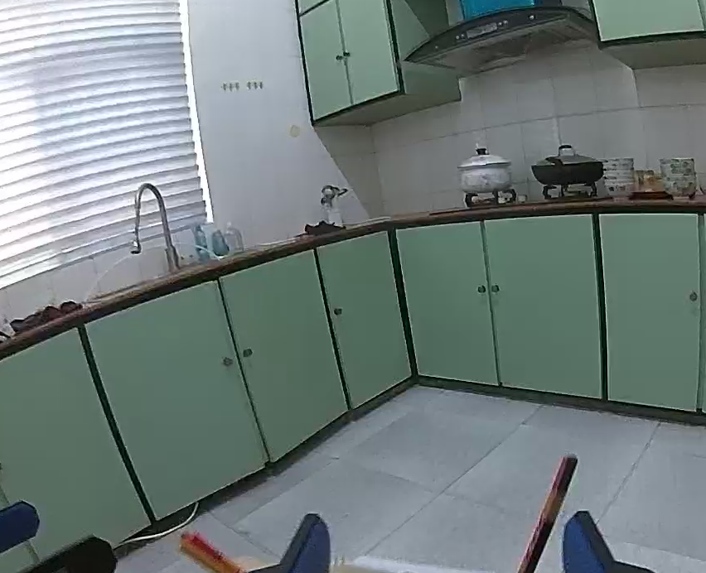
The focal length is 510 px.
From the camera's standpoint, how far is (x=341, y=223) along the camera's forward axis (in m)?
2.724

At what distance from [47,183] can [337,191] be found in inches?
57.38

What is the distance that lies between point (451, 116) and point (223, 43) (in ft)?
4.044

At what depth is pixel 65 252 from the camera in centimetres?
182.7

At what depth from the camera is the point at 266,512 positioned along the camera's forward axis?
1534mm

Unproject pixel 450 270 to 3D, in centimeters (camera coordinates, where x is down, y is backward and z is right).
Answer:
(-7.1, -210.2, 40.2)

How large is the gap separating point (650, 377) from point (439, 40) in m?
1.588

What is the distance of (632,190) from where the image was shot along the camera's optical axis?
1.587m

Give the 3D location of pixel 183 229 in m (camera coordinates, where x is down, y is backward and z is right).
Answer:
(-0.274, -2.183, -0.757)

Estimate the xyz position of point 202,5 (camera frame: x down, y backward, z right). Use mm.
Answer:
(-1426, -2194, -796)

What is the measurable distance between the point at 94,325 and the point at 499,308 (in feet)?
4.856

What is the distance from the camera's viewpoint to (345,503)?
150.6 cm

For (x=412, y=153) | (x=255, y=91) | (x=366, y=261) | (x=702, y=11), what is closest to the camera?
(x=702, y=11)

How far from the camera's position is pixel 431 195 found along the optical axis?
2764mm

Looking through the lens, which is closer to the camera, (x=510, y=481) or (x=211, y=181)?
(x=510, y=481)

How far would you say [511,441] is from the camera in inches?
65.67

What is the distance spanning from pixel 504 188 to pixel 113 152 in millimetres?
1679

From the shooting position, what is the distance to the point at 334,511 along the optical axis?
1.475 m

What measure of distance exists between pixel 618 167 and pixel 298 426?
4.952 feet

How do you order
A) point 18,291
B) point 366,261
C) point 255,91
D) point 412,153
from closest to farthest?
point 18,291
point 366,261
point 255,91
point 412,153

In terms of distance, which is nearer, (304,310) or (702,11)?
(702,11)

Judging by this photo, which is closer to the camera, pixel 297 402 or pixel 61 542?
pixel 61 542

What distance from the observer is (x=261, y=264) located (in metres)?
1.803
